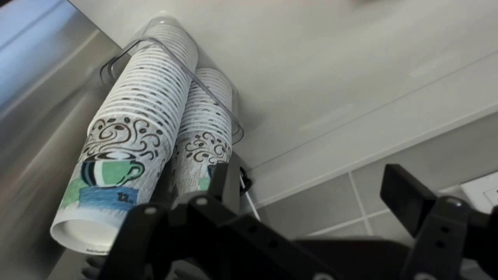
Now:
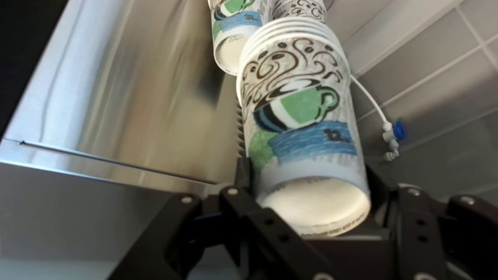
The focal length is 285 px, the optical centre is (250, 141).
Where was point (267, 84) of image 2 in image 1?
moved
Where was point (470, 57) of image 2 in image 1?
[354, 226]
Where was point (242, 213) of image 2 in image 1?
on the gripper
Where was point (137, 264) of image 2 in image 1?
on the gripper
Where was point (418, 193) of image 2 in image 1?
on the gripper
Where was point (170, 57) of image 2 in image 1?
[32, 155]
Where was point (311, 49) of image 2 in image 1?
moved
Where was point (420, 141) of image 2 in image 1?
out of view
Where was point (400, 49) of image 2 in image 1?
[300, 194]
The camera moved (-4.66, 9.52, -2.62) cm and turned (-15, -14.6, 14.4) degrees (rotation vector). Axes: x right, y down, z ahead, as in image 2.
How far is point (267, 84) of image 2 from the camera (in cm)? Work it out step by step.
Match in image 1: it moved, so can't triangulate
Depth: about 17.1 cm
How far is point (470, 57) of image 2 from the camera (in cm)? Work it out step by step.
Match in image 1: (354, 226)
Lens distortion: small
Without the rotation = (354, 226) rotated by (15, 14.6, -14.4) degrees = (452, 115)
Disparity in y = 115 - 57 = 58 px
Pixels from centre = 115 - 141 = -26 px
Depth = (focal length * move down - pixels from centre * move ahead) / disparity = (285 * 9.52 - (-26) * (-2.62)) / 58 = (2713.2 - 68.12) / 58 = 2645.08 / 58 = 45.6 cm
